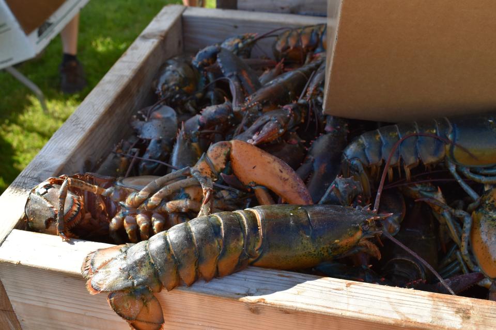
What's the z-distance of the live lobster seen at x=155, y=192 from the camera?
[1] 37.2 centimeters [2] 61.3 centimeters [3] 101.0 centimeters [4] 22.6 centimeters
[2] 61.3 centimeters
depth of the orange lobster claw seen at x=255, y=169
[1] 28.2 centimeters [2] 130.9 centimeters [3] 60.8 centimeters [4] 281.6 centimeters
[3] 60.8 centimeters
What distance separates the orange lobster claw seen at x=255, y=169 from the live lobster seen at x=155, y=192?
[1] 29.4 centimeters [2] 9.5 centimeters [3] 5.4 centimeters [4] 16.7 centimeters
[2] 9.5 centimeters
